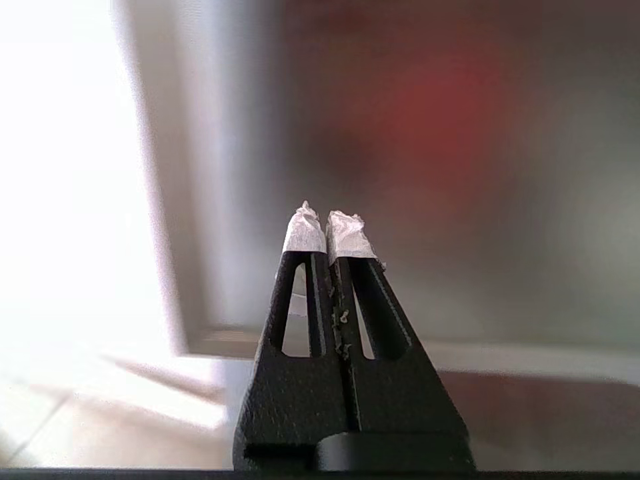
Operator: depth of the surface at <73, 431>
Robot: 121.7 centimetres
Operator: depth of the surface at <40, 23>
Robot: 62.7 centimetres
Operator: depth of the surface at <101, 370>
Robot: 120.8 centimetres
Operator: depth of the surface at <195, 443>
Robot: 123.8 centimetres
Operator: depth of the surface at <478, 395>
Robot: 51.5 centimetres
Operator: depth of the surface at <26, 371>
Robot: 129.7 centimetres
